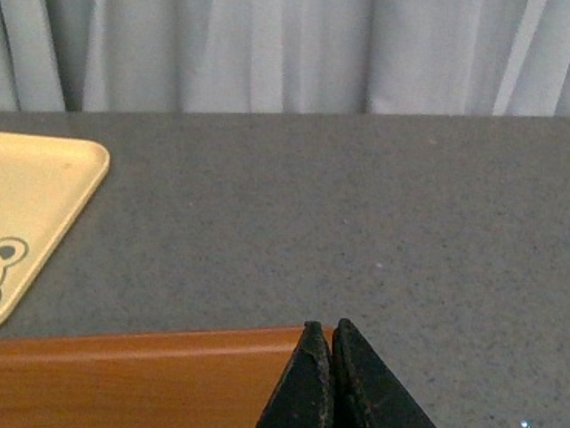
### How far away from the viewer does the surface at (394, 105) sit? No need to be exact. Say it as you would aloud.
fifty-nine centimetres

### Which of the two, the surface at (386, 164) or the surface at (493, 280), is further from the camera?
the surface at (386, 164)

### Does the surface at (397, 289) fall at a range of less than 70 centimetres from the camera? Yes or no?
yes

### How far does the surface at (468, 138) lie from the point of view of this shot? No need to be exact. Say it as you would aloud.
fifty-seven centimetres

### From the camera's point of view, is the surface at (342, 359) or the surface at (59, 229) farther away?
the surface at (59, 229)

